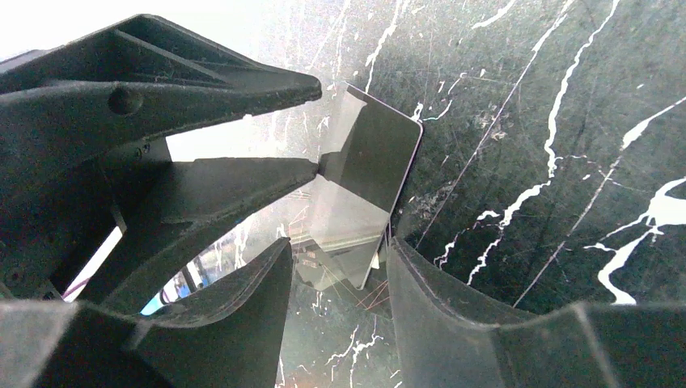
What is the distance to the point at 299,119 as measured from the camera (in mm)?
194

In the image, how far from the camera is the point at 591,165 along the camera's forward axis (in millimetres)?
91

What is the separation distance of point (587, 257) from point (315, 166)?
12.5 centimetres

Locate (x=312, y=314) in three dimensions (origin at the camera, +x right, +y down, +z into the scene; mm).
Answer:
(-19, 74, 220)

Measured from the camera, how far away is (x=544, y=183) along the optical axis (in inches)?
3.96

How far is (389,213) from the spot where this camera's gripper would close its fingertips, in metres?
0.03

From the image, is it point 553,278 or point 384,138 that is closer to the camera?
point 553,278

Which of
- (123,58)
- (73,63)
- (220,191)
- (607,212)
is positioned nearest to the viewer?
(607,212)

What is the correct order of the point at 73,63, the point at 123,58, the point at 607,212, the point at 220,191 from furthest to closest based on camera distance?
the point at 220,191 → the point at 123,58 → the point at 73,63 → the point at 607,212

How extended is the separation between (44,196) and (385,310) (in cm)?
13.7

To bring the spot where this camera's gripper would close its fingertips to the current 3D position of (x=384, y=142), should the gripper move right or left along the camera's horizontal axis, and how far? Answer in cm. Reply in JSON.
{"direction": "right", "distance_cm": 1.9}

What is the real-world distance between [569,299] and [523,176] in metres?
0.04

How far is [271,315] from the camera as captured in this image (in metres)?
0.11

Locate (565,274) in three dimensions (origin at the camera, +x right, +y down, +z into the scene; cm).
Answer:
(6.4, 2.2, 10.0)

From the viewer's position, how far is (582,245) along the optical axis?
0.314 feet

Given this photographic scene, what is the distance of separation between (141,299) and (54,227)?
40mm

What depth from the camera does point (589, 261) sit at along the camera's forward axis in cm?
9.5

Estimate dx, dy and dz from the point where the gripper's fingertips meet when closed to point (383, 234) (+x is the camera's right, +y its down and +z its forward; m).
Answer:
(0.020, -0.002, 0.008)

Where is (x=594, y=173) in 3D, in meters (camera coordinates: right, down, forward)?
(0.066, -0.006, 0.091)

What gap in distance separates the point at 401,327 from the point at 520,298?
0.04m

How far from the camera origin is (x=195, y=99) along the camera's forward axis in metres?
0.12

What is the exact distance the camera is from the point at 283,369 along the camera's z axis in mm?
270

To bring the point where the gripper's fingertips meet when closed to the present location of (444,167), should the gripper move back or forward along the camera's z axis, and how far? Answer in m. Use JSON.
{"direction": "back", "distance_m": 0.023}

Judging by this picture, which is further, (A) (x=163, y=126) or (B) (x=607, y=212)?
(A) (x=163, y=126)

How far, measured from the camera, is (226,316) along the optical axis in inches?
2.66

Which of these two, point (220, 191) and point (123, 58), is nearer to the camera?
point (123, 58)

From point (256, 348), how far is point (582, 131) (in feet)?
0.33
